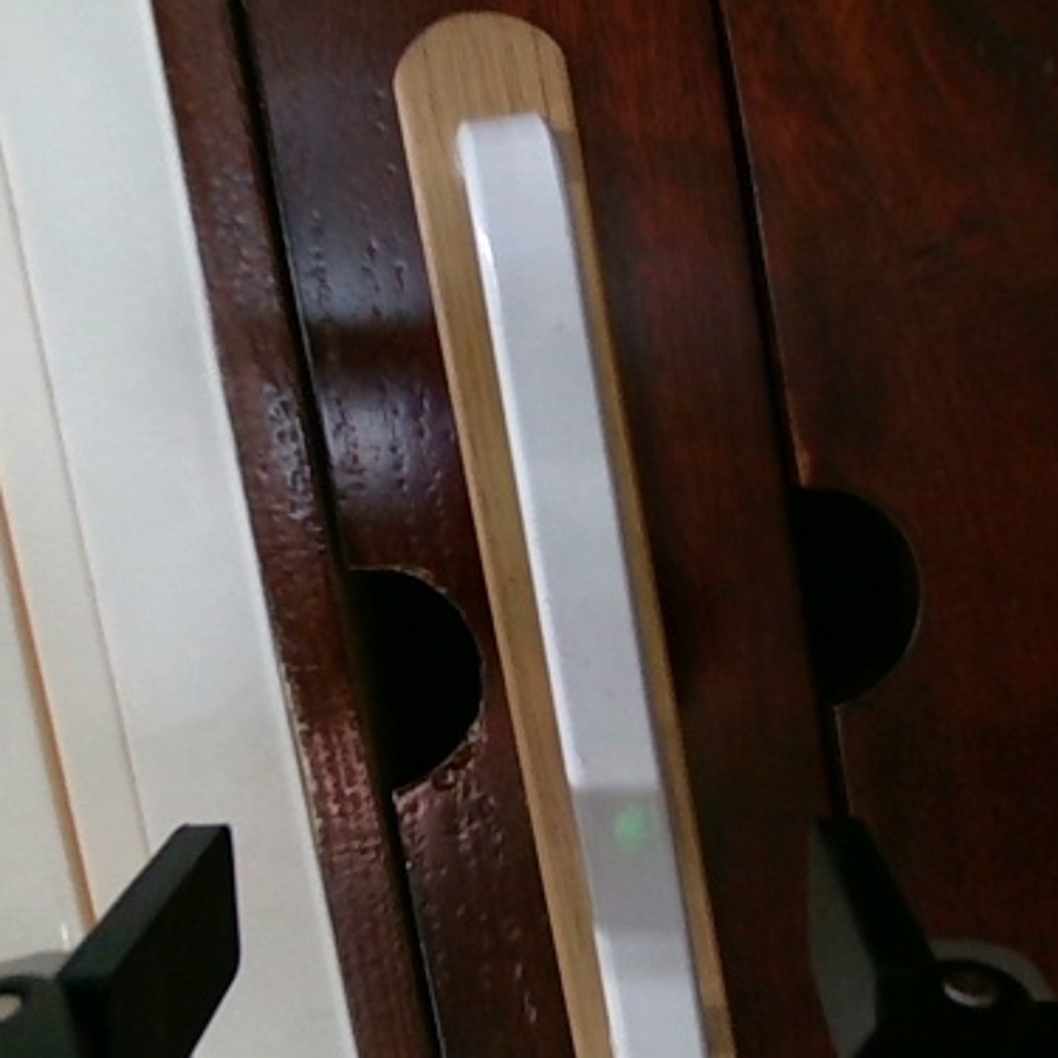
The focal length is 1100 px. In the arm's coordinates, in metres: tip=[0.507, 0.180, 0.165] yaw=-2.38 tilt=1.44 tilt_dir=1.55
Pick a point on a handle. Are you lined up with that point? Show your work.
Handle: pixel (571, 602)
Where the gripper would land if lowered straight down: (592, 777)
Offset right in the picture ≈ -0.020 m
Offset up in the picture ≈ 0.020 m
Picture right, in the arm's axes = (cos(yaw), sin(yaw)) = (cos(-2.38), sin(-2.38)) = (-0.724, -0.690)
Picture up, in the arm's axes = (-sin(yaw), cos(yaw)) = (0.690, -0.724)
Move = offset right · picture right + offset up · picture up = -0.020 · (-0.724, -0.690) + 0.020 · (0.690, -0.724) = (0.028, -0.001) m
Target = tip + move = (0.507, 0.180) + (0.028, -0.001) = (0.535, 0.179) m
Length of the move = √(0.028² + (-0.001)²) = 0.028 m
Lined up (within 0.02 m)? 0.028 ≥ 0.02, so no
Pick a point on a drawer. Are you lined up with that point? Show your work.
Drawer: pixel (1008, 317)
Where the gripper would land if lowered straight down: (592, 777)
Offset right in the picture ≈ -0.058 m (measured parallel to the ground, though from here the point appears right of the landing spot)
Offset up in the picture ≈ 0.021 m
Picture right, in the arm's axes = (cos(yaw), sin(yaw)) = (cos(-2.38), sin(-2.38)) = (-0.724, -0.690)
Picture up, in the arm's axes = (-sin(yaw), cos(yaw)) = (0.690, -0.724)
Move = offset right · picture right + offset up · picture up = -0.058 · (-0.724, -0.690) + 0.021 · (0.690, -0.724) = (0.056, 0.025) m
Target = tip + move = (0.507, 0.180) + (0.056, 0.025) = (0.563, 0.205) m
Length of the move = √(0.056² + 0.025²) = 0.061 m
Lined up (within 0.02 m)? 0.061 ≥ 0.02, so no
